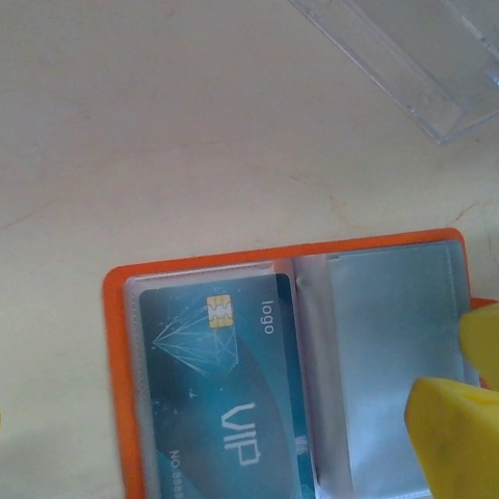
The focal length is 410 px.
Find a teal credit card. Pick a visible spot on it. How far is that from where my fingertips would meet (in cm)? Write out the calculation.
Where the fingertips would meet: pixel (200, 401), depth ≈ 9.4 cm
Teal credit card: pixel (221, 359), depth ≈ 14.4 cm
Forward = object depth - fingertip depth = 14.4 - 9.4 = 5.0 cm
Right of the fingertips ≈ 0.8 cm
Down from the fingertips ≈ 0.4 cm
Distance = sqrt(forward^2 + right^2 + down^2) = sqrt(5.0^2 + 0.8^2 + 0.4^2) = 5.1 cm
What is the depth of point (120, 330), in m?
0.143
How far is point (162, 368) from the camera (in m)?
0.141
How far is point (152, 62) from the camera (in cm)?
15.4
